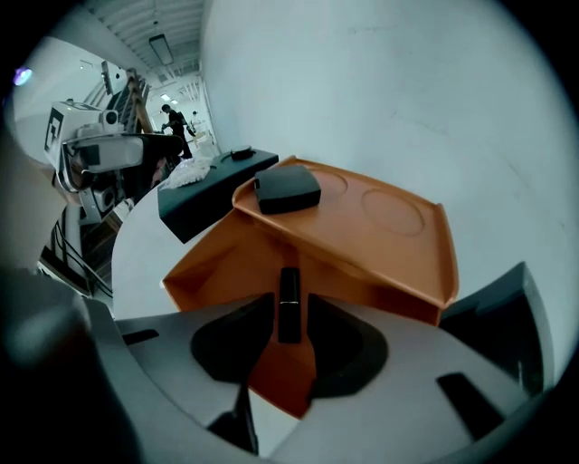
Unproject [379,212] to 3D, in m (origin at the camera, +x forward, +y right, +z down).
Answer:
(0.135, 0.099, -0.020)

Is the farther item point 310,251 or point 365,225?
point 310,251

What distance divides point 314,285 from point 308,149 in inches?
14.37

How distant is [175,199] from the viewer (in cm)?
18.0

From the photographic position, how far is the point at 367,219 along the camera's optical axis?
5.09 inches

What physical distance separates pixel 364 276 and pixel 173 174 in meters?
0.33

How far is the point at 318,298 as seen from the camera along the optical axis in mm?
97

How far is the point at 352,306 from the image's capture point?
3.02 inches

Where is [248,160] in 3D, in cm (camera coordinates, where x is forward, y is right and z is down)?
(24.8, -8.3, -13.8)

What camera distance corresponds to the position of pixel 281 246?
18.6 cm

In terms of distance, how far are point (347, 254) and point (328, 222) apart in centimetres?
3.7

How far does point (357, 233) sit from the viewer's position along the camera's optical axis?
0.12 m

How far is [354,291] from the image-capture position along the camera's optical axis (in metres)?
0.14

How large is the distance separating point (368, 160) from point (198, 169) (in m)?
0.32

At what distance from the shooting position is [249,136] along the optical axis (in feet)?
2.50

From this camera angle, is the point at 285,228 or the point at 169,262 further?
the point at 169,262

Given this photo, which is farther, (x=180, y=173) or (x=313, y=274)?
(x=180, y=173)
